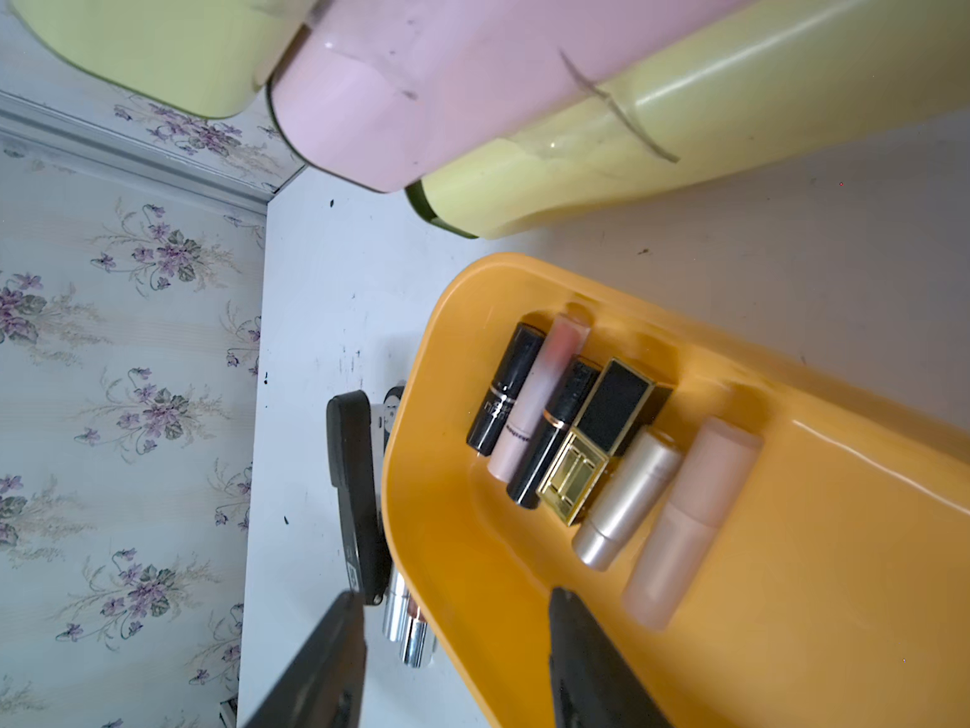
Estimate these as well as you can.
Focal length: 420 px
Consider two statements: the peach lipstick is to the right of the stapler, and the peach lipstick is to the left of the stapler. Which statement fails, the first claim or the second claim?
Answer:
The second claim.
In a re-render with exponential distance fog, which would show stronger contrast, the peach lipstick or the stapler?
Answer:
The peach lipstick.
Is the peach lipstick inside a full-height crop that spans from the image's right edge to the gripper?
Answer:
Yes.
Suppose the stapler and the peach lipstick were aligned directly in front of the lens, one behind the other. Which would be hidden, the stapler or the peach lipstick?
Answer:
The stapler.
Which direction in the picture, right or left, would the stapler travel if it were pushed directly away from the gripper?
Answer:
Left.
